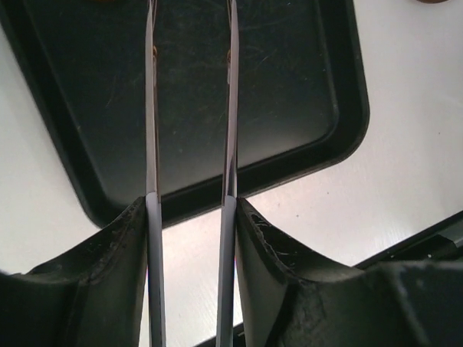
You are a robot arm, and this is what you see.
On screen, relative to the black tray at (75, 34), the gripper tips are lower.
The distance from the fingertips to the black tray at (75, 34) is 6.5 inches.
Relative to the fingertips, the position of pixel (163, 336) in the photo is lower.
